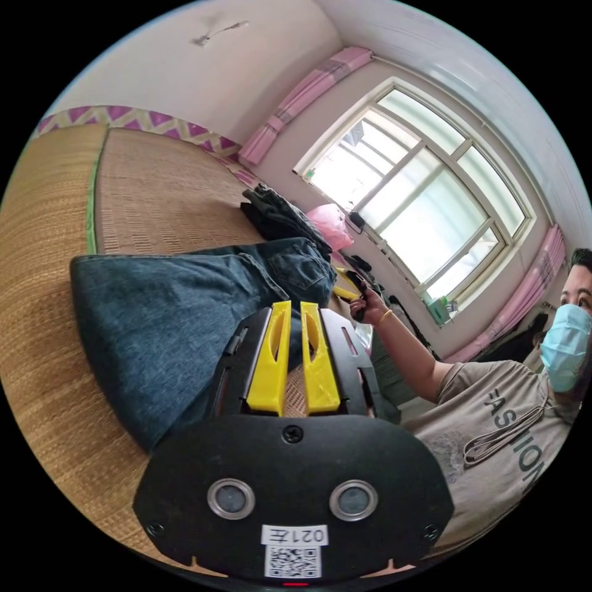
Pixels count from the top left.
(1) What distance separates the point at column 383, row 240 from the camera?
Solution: 140.1 cm
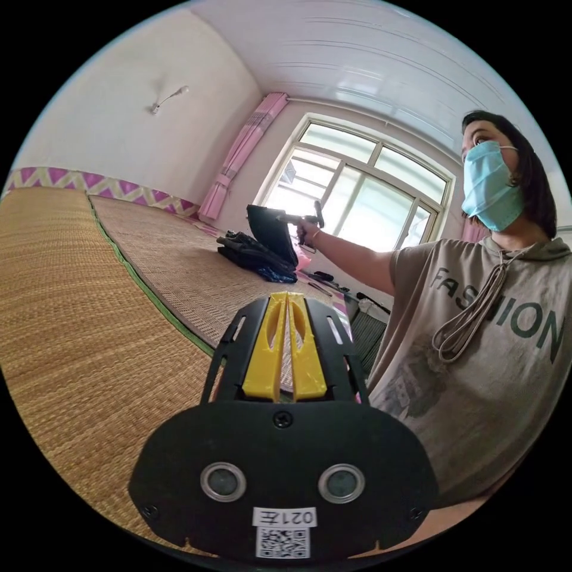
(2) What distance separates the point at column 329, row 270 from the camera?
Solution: 174.9 cm
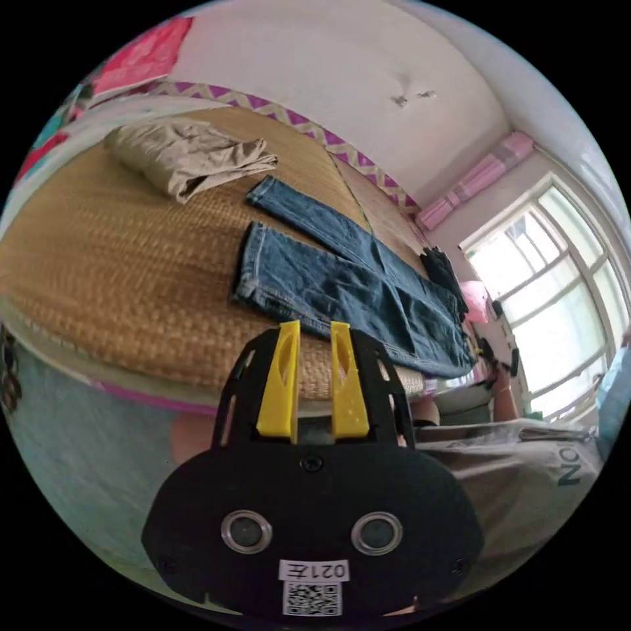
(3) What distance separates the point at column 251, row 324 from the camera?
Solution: 19.8 cm
